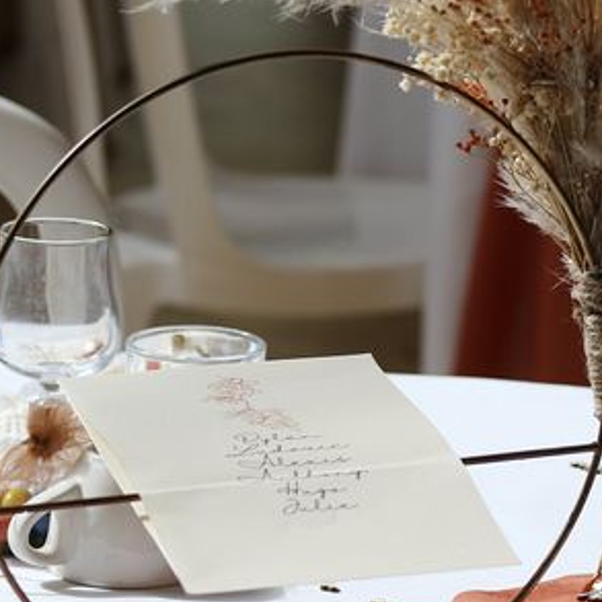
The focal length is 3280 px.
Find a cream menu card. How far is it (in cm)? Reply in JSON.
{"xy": [288, 475], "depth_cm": 147.7}
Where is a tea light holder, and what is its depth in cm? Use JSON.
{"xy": [192, 348], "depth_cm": 175.0}
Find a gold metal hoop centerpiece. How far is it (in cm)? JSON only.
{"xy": [126, 498], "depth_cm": 144.6}
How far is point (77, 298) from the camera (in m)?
1.797
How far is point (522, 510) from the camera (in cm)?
182.5
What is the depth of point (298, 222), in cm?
336.4
